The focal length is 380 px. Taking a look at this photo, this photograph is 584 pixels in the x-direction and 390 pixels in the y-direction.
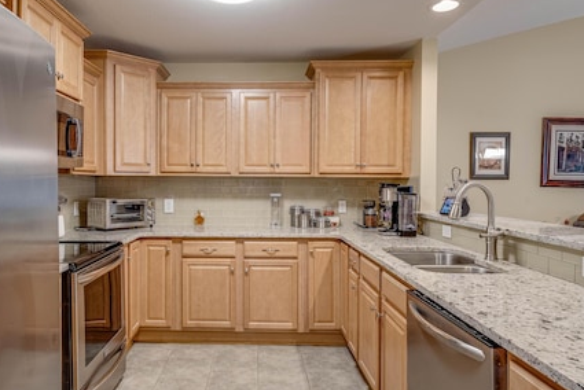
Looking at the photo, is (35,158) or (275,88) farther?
(275,88)

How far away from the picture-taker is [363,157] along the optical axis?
3.41m

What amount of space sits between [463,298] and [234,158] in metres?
2.32

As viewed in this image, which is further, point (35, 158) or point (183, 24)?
point (183, 24)

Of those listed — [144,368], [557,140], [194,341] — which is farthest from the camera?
[557,140]

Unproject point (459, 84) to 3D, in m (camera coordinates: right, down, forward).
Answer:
(1.96, -1.32, 4.79)

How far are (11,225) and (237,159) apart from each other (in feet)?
8.14

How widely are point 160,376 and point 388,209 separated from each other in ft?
7.19

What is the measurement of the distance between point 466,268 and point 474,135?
310 centimetres

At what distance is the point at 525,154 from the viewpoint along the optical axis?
188 inches

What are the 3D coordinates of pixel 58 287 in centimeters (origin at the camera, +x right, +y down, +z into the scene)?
(-79, 31, 118)

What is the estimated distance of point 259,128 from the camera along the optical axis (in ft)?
11.1

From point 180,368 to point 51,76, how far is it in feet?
7.26

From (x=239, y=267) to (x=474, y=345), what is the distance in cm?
211

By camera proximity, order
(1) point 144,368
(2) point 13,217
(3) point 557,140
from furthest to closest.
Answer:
(3) point 557,140 > (1) point 144,368 > (2) point 13,217

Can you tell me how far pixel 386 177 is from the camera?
11.6 ft

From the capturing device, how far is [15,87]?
0.95 m

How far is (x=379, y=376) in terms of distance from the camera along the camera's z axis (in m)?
2.21

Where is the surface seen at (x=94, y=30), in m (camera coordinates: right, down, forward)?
(-1.53, -1.26, 2.71)

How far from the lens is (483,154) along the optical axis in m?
4.77

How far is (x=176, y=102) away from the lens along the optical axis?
10.8 ft

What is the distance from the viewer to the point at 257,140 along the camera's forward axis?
3.37 metres

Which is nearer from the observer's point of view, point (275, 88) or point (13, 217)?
point (13, 217)
